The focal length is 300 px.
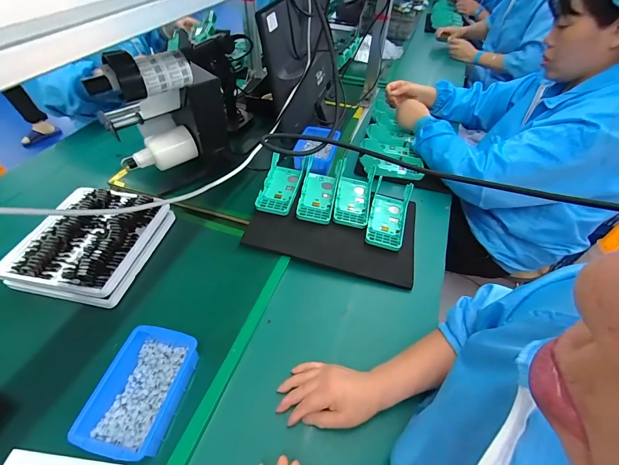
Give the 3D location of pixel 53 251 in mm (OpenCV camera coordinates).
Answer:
(-443, 33, 526)

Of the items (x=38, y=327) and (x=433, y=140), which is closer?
(x=38, y=327)

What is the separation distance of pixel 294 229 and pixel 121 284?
1.067 feet

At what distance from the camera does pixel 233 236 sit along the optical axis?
62.9cm

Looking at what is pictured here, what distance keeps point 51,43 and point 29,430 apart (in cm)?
47.8

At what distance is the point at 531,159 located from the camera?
676 millimetres

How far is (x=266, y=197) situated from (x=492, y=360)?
509mm

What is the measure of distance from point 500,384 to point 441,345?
160 mm

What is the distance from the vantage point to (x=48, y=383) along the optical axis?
1.439 feet

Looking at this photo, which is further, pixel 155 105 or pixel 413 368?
pixel 155 105

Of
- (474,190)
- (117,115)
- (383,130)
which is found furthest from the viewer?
(383,130)

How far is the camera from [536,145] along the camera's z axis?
0.662 meters

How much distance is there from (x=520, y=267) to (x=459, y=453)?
80.2 centimetres

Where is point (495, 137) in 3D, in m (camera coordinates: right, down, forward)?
(0.552, -0.281, 0.906)

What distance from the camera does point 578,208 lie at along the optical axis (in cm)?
73.5

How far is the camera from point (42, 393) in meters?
0.429

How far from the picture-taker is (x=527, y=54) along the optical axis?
130.9cm

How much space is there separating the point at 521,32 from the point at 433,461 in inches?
64.59

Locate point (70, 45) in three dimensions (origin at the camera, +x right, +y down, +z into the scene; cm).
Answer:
(-13.9, -10.9, 17.7)

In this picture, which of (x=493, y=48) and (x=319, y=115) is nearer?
(x=319, y=115)

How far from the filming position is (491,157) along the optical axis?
701 mm

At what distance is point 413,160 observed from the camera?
824 millimetres

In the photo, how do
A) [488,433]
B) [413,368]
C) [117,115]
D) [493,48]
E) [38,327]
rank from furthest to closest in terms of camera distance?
[493,48]
[117,115]
[38,327]
[413,368]
[488,433]
